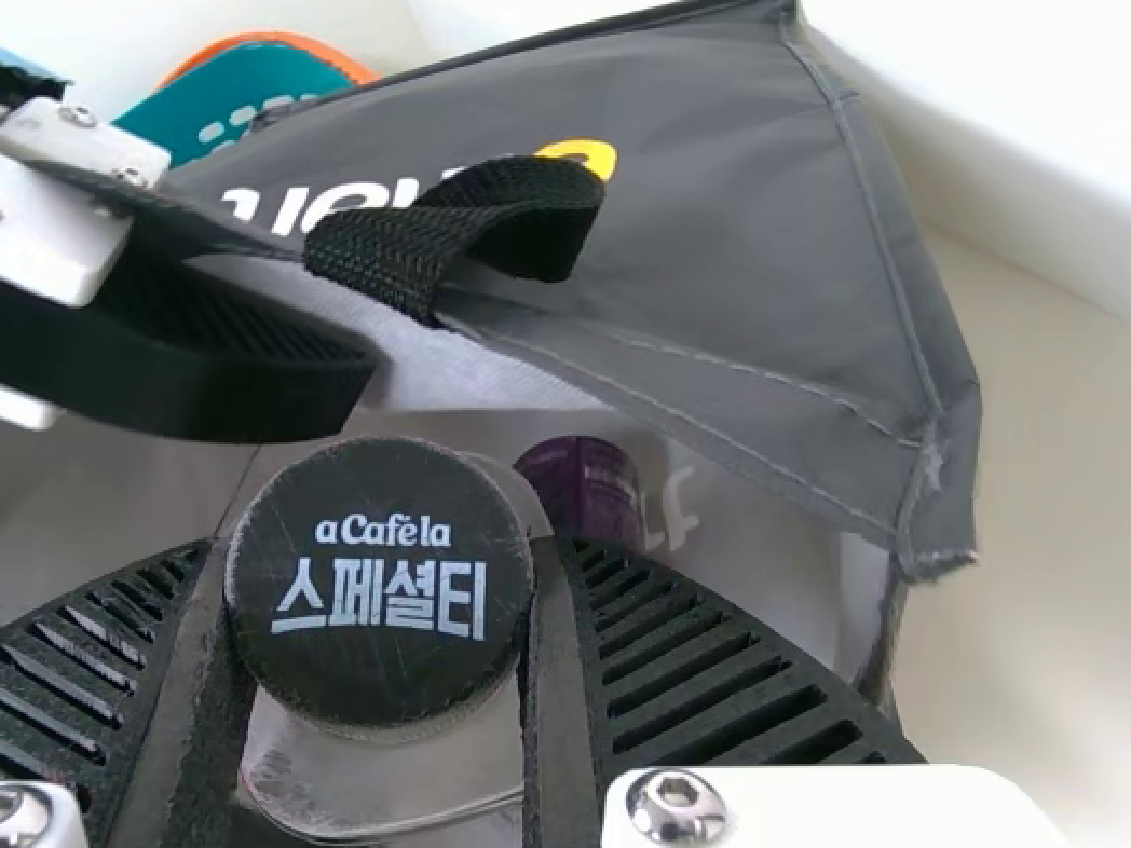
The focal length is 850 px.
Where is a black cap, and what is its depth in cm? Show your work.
Position in the image: (376, 568)
Opposite edges: (227, 583), (529, 583)
Size in pixels = 529 − 227 = 302 px
Actual size ≈ 3.7 cm
Depth = focal length × actual size ÷ size in pixels = 850 × 3.7 ÷ 302 = 10.4 cm
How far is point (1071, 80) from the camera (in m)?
0.306
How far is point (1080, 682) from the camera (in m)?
0.300
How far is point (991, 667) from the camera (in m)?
0.312
